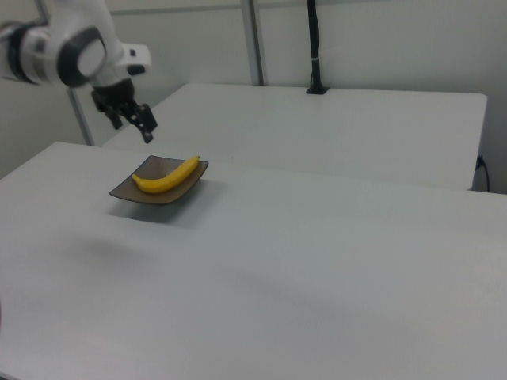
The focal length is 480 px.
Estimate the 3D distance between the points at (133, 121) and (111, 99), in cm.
7.1
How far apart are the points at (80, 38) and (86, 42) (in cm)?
1.1
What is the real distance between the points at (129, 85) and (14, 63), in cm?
21.9
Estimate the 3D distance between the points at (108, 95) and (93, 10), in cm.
17.4
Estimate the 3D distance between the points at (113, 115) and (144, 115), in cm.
12.4
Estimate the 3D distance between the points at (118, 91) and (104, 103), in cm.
4.2
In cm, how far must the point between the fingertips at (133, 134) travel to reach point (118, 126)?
4.4
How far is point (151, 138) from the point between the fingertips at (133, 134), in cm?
5.7
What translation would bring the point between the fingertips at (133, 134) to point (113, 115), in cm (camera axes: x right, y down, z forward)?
-4.1, -4.0, -1.1
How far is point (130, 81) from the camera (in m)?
0.95
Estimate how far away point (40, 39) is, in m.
0.76
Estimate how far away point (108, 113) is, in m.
1.02
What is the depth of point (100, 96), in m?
0.94
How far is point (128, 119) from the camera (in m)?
0.99
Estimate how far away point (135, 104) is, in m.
0.97
